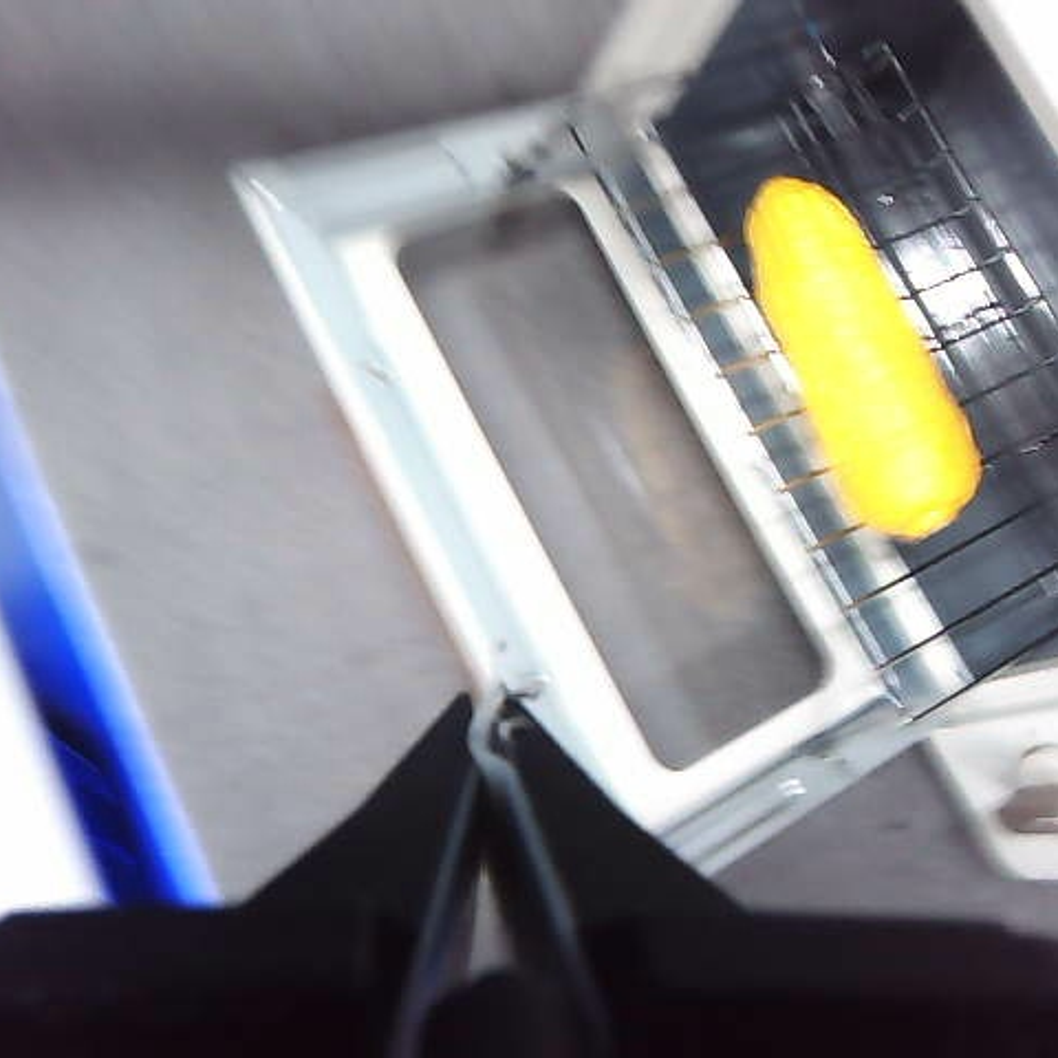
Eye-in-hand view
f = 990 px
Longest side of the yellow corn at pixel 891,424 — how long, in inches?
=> 5.4 in
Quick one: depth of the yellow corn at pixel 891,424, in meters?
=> 0.323 m
